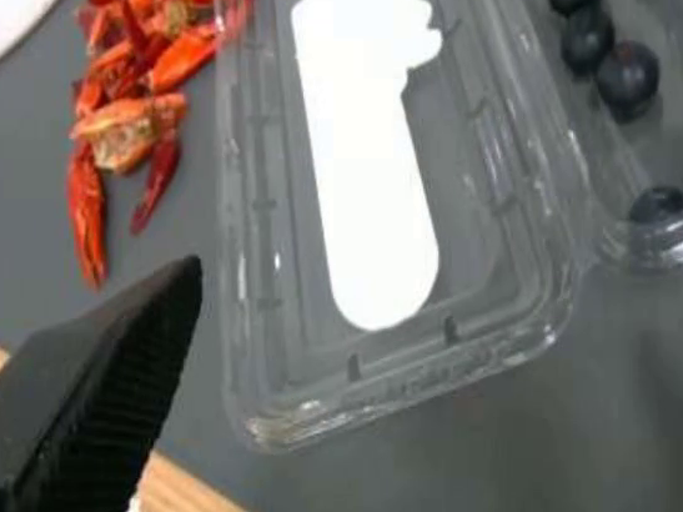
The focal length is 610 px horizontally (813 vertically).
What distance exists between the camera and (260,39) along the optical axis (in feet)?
0.925

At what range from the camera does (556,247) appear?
0.181 metres

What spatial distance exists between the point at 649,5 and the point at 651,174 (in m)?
0.054

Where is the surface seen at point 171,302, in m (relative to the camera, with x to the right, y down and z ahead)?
(-0.031, 0.006, 0.113)

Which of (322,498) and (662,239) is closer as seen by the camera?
(662,239)

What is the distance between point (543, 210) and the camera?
0.618ft

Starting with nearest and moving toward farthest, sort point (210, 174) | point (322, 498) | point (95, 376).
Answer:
1. point (95, 376)
2. point (322, 498)
3. point (210, 174)

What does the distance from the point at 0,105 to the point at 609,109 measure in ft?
1.226

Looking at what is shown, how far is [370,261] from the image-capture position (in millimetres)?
199

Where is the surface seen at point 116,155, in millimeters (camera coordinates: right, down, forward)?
(-110, -37, 308)

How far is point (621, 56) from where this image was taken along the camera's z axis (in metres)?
0.188

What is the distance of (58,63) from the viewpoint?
392mm

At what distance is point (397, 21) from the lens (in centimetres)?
24.1

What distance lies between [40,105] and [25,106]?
1.6 centimetres

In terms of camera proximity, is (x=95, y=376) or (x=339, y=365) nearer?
(x=95, y=376)

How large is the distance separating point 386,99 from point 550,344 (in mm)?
94

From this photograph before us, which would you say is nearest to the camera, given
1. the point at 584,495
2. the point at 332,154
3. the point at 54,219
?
the point at 584,495

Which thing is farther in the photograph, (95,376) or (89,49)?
(89,49)

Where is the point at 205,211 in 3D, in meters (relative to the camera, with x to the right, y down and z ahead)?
(-0.059, -0.014, 0.271)

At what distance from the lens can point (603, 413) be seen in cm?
16.1

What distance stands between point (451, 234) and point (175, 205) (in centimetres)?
13.7

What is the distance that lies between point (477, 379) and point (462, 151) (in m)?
0.068

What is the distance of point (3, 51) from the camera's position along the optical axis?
1.389 feet
